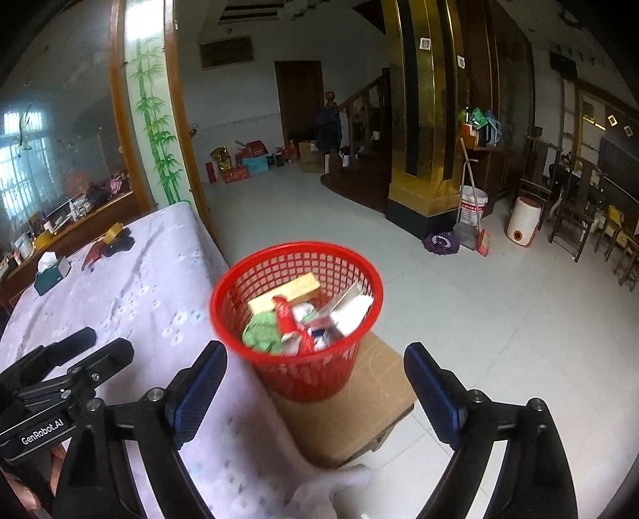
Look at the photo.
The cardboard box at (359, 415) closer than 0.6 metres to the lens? yes
